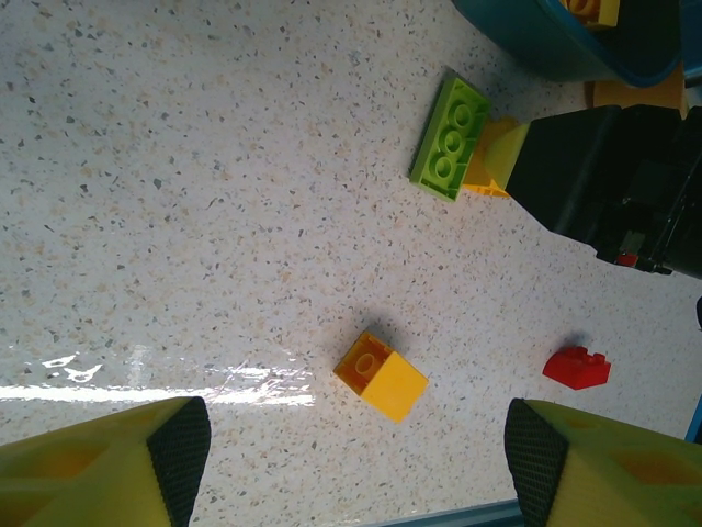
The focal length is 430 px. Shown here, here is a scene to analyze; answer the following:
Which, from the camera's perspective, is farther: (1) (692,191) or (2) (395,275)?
(2) (395,275)

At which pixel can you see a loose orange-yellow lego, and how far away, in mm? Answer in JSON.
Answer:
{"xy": [381, 377], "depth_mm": 235}

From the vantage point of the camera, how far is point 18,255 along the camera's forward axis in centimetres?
16.6

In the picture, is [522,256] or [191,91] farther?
[522,256]

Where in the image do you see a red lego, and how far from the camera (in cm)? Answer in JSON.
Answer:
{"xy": [578, 368], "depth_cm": 35.2}

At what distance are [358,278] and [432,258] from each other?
0.06 m

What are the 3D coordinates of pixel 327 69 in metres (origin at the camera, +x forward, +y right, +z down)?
(0.213, -0.012, -0.097)

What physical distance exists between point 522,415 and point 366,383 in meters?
0.15

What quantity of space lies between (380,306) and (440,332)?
0.190 ft

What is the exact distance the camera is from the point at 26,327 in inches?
6.80

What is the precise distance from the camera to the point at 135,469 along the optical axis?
0.06 m

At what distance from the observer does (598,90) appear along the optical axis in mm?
308

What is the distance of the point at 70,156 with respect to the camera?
0.17 m

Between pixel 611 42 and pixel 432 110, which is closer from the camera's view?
pixel 432 110

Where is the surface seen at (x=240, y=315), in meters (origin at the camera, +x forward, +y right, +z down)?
(0.218, -0.056, 0.027)

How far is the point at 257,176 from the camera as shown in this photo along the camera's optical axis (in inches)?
8.15

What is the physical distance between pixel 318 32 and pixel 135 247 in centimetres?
13.3

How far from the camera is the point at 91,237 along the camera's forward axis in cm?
17.7

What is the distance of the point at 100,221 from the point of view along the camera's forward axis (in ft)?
0.58
